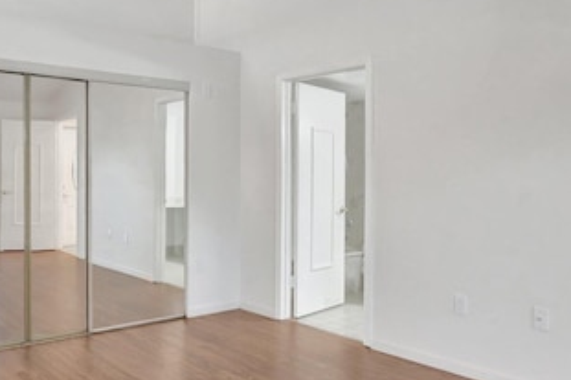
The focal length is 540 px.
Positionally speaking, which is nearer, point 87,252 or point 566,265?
point 566,265

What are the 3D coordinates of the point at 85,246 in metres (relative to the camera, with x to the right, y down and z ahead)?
(-1.64, 0.47, 4.22)

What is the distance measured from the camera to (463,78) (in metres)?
3.81

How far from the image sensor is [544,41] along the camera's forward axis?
348cm

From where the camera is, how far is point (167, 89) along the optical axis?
4.68 m

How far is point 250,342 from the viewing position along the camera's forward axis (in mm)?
4260

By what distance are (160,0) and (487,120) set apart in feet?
9.71

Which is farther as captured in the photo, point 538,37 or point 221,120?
point 221,120

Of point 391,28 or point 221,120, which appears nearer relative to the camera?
point 391,28

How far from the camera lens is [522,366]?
3.59 m

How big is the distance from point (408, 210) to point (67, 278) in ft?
8.76

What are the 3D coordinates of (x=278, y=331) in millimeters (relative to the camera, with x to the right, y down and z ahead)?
(-91, 1179, 4600)

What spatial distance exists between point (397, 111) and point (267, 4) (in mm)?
1576

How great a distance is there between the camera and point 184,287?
487 cm

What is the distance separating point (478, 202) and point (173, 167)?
2476 mm

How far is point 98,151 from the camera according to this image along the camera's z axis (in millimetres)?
4263

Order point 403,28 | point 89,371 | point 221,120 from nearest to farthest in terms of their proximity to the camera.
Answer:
point 89,371
point 403,28
point 221,120

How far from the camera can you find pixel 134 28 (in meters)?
4.72

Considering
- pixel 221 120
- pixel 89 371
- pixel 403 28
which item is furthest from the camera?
pixel 221 120

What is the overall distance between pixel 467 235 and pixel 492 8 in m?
1.44

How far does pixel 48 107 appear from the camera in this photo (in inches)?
156

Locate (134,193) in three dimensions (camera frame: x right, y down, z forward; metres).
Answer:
(-1.32, 0.03, 4.56)

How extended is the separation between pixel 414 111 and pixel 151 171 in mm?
2184
